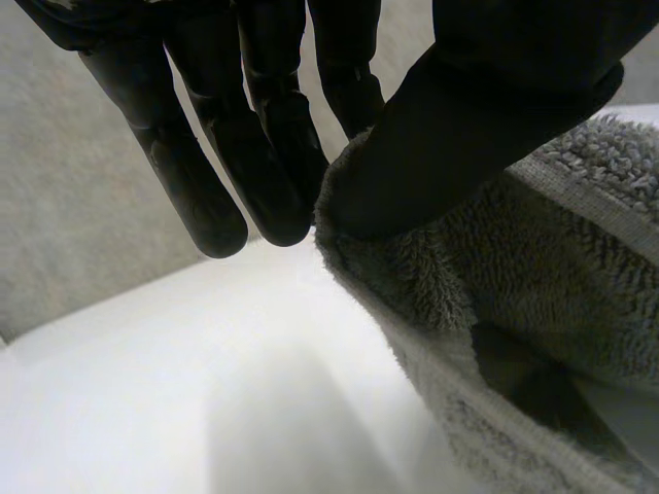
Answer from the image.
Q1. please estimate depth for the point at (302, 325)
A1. Approximately 40.5 centimetres.

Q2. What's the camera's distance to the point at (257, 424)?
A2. Approximately 30.0 centimetres.

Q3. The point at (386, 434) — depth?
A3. Approximately 26.1 centimetres.

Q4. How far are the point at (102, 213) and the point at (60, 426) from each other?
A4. Approximately 35.8 centimetres.

